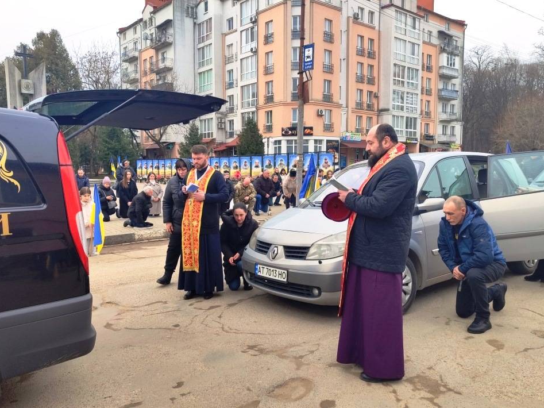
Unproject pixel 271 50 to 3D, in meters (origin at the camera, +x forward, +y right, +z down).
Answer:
(43.25, -0.06, -15.19)

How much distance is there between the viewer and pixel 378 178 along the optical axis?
10.5ft

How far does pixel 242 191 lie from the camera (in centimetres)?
1280

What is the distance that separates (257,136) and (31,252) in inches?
1541

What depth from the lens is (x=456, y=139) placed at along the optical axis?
61.4 metres

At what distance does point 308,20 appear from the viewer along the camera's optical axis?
41248mm

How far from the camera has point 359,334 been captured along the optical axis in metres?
3.44

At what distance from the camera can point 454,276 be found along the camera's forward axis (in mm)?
4374

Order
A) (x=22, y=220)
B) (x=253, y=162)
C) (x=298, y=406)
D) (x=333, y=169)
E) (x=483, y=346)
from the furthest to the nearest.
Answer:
(x=253, y=162)
(x=333, y=169)
(x=483, y=346)
(x=298, y=406)
(x=22, y=220)

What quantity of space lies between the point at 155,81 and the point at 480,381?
52.3 metres

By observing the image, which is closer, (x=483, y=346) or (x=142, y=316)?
(x=483, y=346)

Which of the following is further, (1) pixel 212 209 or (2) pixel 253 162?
(2) pixel 253 162

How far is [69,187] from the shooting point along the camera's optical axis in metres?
2.73

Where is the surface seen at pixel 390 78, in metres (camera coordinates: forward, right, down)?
(48.99, 13.37, -14.11)

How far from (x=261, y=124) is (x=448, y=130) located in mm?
30489

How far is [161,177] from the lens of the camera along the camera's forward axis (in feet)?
115

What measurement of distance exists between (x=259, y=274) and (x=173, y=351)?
130 cm

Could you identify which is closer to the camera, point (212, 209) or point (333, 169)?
point (212, 209)

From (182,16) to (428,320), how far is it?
5456 cm

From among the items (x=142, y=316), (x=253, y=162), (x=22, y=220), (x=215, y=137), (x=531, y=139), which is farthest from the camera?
(x=215, y=137)

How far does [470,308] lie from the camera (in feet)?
15.1

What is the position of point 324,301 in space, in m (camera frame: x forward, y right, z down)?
(4.37, 0.52, 0.98)

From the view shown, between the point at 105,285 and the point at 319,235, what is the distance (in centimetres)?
337
